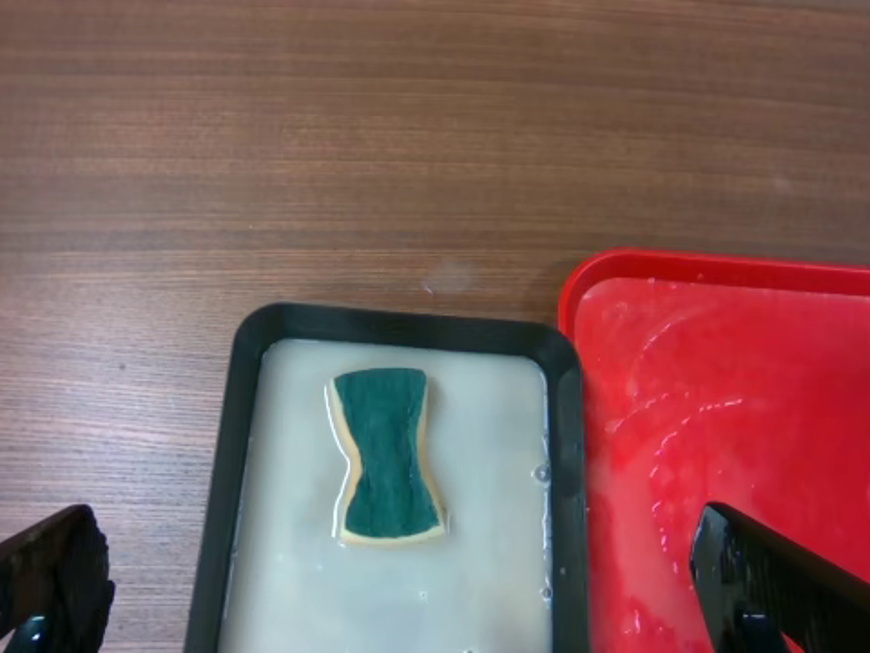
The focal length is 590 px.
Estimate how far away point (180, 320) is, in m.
0.36
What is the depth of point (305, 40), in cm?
44.1
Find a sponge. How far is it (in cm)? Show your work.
Pixel: (388, 510)
Edge pixels: (376, 368), (392, 543)
Size in the image = √((392 − 376)² + (543 − 368)²) = 176 px
Actual size ≈ 9.0 cm
Depth = focal length × actual size ÷ size in the image = 590 × 9.0 ÷ 176 = 30.2 cm
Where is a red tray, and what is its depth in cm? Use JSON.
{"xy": [783, 372], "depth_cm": 35.9}
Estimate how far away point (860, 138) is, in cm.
42.7
